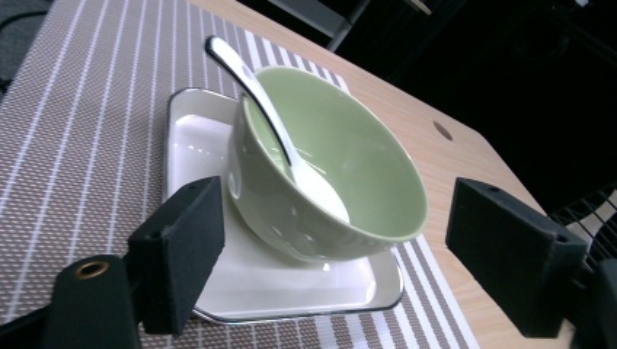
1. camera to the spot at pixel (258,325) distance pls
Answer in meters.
0.155 m or so.
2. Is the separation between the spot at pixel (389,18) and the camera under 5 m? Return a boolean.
True
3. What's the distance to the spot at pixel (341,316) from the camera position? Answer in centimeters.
Estimated at 18.6 cm.
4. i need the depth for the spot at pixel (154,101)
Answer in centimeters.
The depth is 20.7 cm.
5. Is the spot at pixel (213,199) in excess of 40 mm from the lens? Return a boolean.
True
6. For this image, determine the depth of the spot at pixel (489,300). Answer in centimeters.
Roughly 29.2 cm.
